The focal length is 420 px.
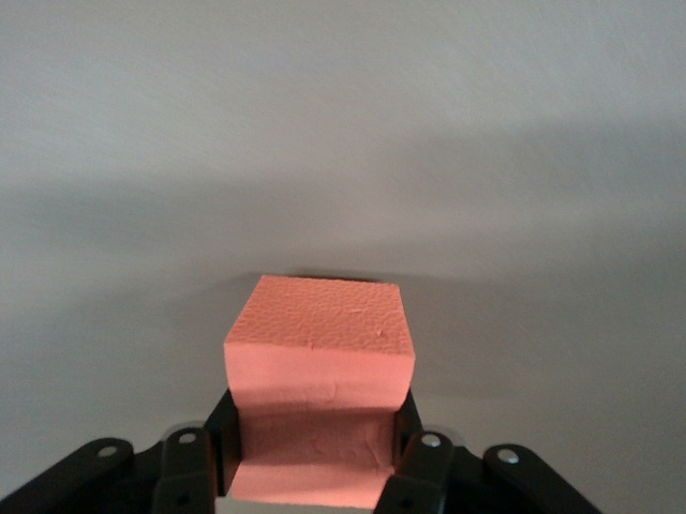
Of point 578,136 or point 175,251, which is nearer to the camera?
point 578,136

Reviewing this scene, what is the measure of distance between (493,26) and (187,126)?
0.134m

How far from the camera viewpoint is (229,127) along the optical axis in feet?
0.592

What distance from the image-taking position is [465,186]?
0.184m

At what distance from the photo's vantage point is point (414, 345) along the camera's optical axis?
207mm

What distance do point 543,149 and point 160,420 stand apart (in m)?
0.237

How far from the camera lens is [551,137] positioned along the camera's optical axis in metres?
0.176

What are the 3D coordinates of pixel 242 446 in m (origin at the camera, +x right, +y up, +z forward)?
(-0.036, -0.064, 0.143)

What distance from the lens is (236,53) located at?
171mm

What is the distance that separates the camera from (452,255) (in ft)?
0.634

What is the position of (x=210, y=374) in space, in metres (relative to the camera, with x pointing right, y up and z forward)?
(-0.071, -0.059, 0.217)

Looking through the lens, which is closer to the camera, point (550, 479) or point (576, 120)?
point (550, 479)

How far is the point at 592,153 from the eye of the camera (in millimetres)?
177

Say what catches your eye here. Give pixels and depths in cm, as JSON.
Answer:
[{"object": "orange block", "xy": [321, 344], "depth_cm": 13.2}]

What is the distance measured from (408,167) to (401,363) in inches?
3.56

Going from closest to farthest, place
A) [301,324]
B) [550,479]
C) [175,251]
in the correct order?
[550,479]
[301,324]
[175,251]

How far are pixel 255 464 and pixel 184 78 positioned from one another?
156mm

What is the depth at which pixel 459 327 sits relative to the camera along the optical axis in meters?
0.203
